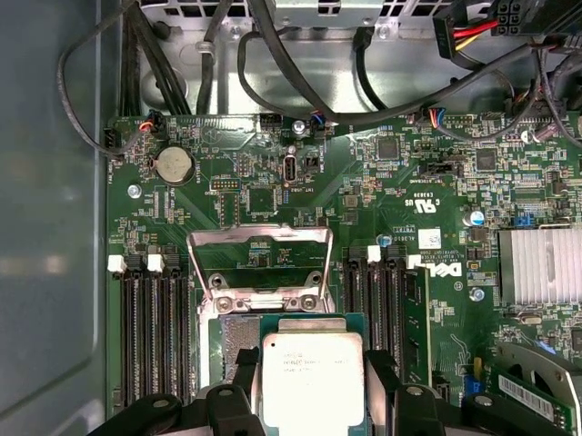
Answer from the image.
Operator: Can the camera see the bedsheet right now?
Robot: Nope.
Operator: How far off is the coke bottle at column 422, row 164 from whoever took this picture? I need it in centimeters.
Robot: I can't spot any coke bottle.
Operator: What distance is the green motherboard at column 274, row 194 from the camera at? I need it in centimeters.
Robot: I'd say 20.7 cm.
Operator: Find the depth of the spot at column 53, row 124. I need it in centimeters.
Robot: The camera is 16.2 cm from the spot at column 53, row 124.
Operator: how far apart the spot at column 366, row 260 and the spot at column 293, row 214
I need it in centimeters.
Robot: Approximately 4.8 cm.
